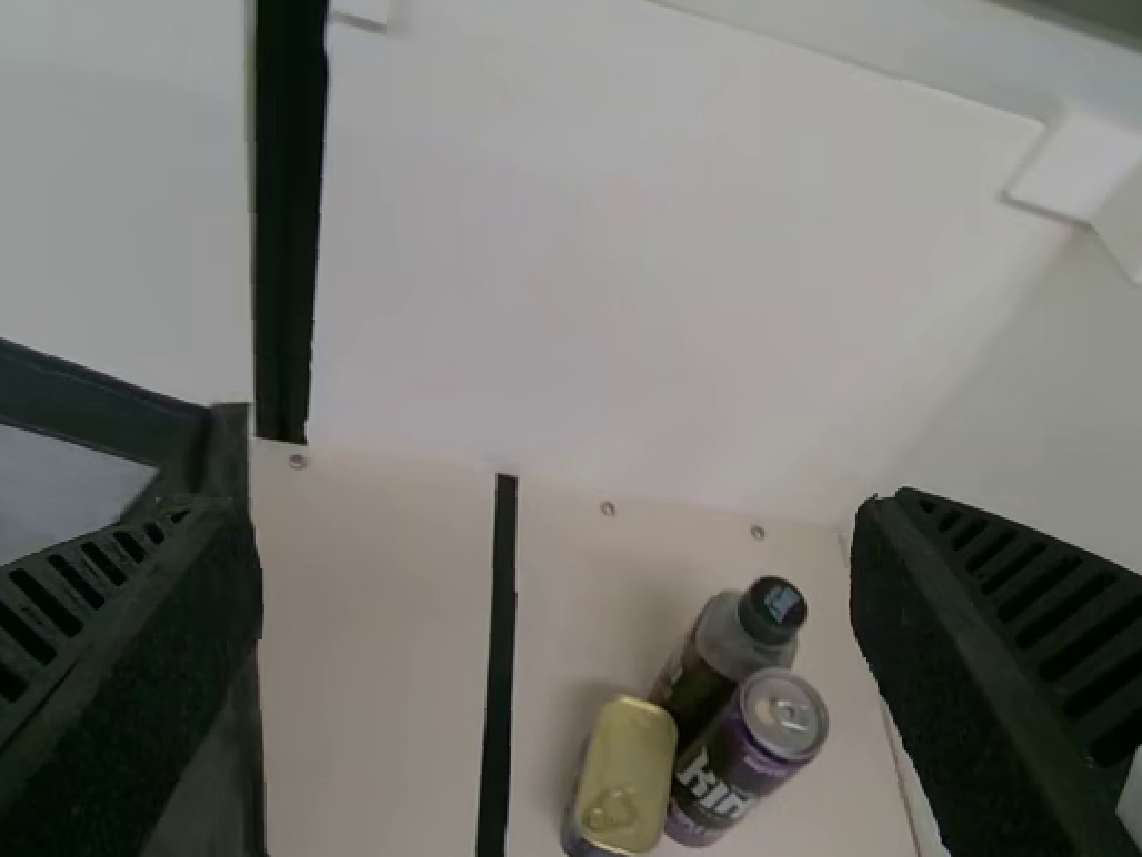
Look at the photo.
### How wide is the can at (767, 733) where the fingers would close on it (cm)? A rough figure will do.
around 5 cm

